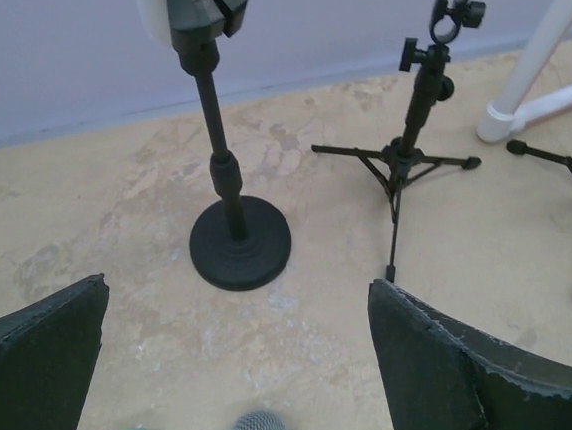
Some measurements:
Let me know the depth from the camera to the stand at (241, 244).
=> Around 44.4 centimetres
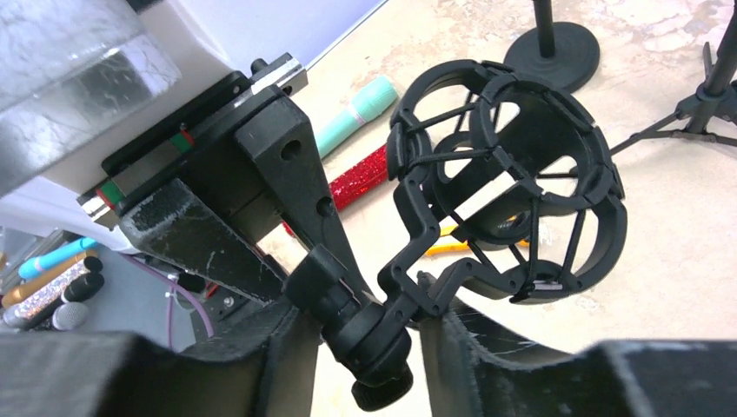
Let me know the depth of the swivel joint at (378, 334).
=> Around 9.8 centimetres
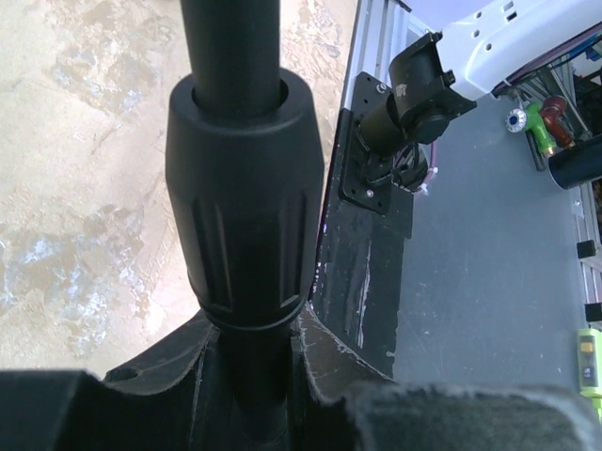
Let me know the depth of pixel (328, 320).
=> Around 41.6 centimetres
